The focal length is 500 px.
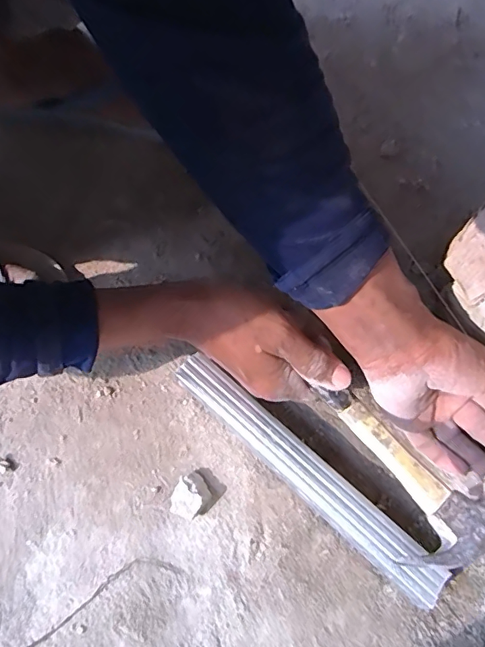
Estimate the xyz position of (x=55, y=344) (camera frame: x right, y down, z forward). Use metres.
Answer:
(-0.126, 0.014, 0.334)

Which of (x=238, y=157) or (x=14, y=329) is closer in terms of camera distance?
(x=238, y=157)

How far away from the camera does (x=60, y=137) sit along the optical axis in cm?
53.1

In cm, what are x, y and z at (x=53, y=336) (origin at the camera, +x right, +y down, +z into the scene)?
(-12.7, 0.9, 33.5)

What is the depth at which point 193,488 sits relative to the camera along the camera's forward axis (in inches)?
15.75

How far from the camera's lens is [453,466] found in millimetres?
404

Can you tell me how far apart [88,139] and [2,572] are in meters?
0.418

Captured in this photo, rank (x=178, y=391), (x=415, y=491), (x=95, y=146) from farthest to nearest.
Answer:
1. (x=95, y=146)
2. (x=178, y=391)
3. (x=415, y=491)

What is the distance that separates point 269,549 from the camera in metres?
0.396

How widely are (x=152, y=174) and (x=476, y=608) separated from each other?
48.7cm

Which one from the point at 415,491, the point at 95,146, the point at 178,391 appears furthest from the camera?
the point at 95,146

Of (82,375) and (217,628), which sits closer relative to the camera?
(217,628)

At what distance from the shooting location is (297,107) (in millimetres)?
267

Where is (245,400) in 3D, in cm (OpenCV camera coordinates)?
(0.2, 6.3, 40.4)

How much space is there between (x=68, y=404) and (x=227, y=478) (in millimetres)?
154

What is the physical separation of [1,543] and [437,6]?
709mm

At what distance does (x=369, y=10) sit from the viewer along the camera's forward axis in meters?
0.575

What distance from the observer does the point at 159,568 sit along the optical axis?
0.393m

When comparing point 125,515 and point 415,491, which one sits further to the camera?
point 125,515

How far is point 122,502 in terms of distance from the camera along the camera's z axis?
1.346 feet

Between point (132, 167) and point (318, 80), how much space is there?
0.985ft

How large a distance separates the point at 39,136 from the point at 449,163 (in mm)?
426

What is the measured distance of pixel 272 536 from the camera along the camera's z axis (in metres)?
0.399
